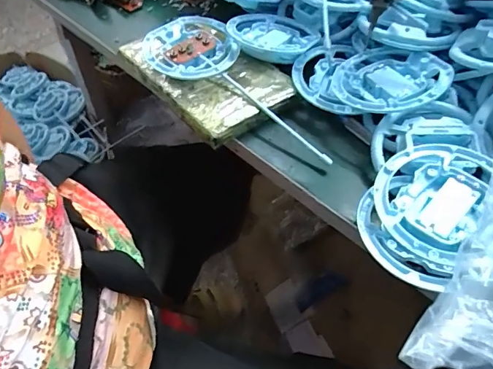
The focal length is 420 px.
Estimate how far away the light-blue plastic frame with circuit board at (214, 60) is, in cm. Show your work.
Opposite edges: (142, 56), (332, 161)
Real size ≈ 22.9 cm
Size in the image = sqrt((332 - 142)^2 + (161 - 56)^2) = 217 px
Distance = focal length * real size / size in the image = 420 * 22.9 / 217 = 44.3 cm
